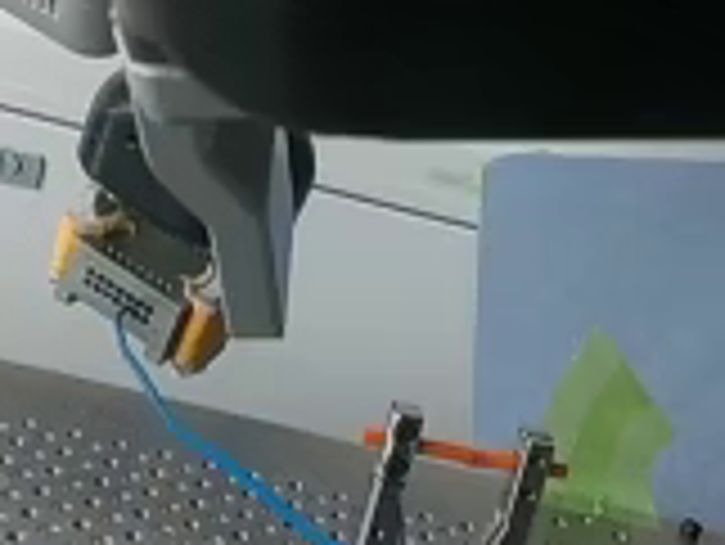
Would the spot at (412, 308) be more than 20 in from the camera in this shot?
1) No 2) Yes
2

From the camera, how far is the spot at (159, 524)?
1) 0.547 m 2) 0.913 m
1

